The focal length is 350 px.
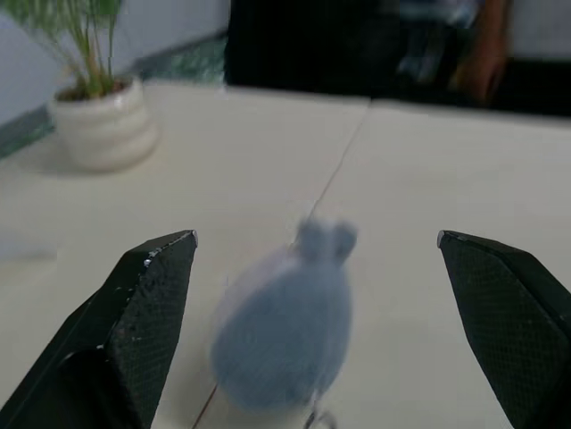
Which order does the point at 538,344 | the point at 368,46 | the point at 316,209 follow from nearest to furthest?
the point at 538,344, the point at 316,209, the point at 368,46

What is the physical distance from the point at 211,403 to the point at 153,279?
0.411 ft

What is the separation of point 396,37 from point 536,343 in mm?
942

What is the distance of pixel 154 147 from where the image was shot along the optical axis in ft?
1.33

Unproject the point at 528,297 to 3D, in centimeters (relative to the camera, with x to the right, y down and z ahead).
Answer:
(4.6, 1.5, 6.5)

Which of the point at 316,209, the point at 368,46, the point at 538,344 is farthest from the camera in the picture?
the point at 368,46

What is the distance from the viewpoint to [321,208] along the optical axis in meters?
0.30

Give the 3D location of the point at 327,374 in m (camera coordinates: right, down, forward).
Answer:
(0.020, 0.074, 0.164)

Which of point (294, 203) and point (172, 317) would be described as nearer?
point (172, 317)

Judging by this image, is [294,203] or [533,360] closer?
[533,360]

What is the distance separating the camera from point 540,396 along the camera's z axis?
6.2 cm

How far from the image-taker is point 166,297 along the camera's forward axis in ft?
0.26

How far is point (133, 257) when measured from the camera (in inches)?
2.92

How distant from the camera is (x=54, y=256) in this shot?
0.892 ft

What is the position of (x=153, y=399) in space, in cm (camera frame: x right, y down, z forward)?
(-2.6, 3.7, 7.0)

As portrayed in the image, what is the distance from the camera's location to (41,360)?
0.06 m

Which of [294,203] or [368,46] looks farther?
[368,46]

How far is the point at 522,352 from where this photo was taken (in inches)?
2.62

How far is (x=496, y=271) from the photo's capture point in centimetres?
7.5

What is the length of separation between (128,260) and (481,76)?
0.97 meters

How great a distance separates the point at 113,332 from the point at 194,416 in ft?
0.45

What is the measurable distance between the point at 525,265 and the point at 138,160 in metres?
0.38
